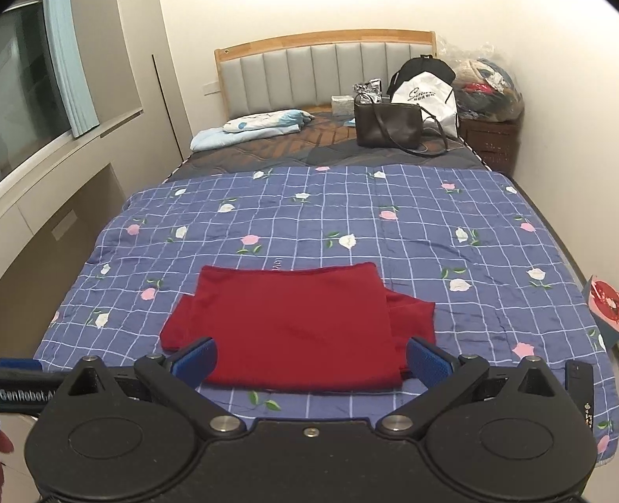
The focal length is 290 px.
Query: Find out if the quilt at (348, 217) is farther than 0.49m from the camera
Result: yep
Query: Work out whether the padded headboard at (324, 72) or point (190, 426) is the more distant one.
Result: The padded headboard at (324, 72) is the farther one.
